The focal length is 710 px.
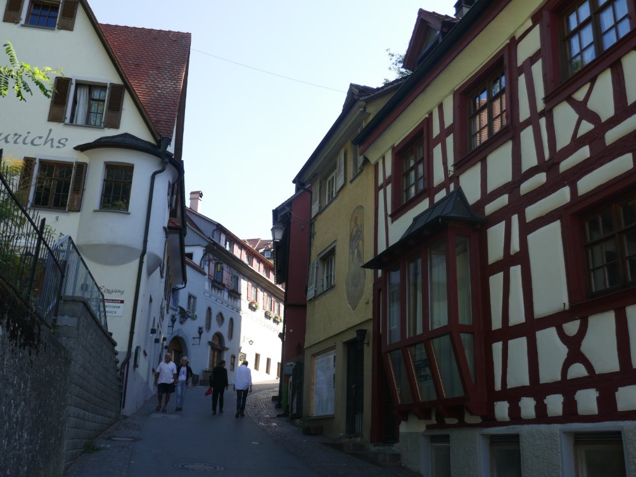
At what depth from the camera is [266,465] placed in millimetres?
11852

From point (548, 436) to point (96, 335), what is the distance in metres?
8.06

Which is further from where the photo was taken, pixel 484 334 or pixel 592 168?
pixel 484 334

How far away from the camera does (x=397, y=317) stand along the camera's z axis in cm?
1233

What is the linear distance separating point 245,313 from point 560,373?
4428 cm

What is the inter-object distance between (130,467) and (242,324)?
132ft

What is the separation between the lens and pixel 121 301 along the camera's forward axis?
20.1 metres

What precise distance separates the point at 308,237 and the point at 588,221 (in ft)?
50.5

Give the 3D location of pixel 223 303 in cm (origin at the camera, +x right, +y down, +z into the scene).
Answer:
(-631, 434, 4780)

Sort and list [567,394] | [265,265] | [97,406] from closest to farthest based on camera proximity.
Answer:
1. [567,394]
2. [97,406]
3. [265,265]

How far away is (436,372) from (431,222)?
2260 mm

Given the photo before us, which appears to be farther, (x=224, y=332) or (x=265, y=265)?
(x=265, y=265)

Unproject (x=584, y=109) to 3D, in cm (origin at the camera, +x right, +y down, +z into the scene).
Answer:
(329, -159, 872)

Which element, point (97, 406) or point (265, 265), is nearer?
point (97, 406)

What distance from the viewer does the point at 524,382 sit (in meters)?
9.15

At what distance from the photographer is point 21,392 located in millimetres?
7003

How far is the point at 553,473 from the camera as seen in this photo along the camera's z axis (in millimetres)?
8228

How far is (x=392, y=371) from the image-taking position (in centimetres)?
1226

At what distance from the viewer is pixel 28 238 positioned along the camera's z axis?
26.4 ft

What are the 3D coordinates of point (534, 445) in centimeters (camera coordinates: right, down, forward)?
(266, 255, 870)

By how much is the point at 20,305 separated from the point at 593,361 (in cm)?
607

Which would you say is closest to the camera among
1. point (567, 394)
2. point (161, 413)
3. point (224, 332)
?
point (567, 394)

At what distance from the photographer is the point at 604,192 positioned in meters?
8.06
